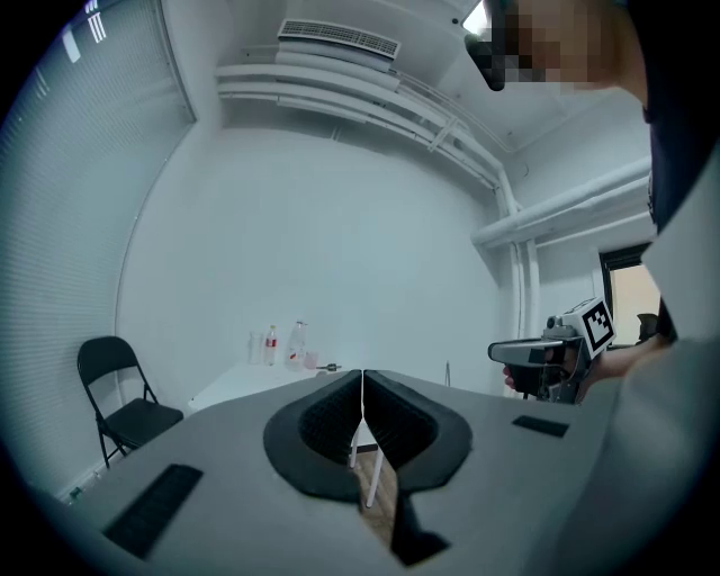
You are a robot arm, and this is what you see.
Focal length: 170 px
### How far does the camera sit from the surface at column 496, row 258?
~5.9 ft

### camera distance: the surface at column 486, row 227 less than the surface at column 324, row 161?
No

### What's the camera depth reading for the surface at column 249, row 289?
~3.1 ft

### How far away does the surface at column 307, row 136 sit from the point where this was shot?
~4.0 ft

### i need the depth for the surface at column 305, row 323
~3.2 ft

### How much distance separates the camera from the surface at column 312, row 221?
~3.7 ft

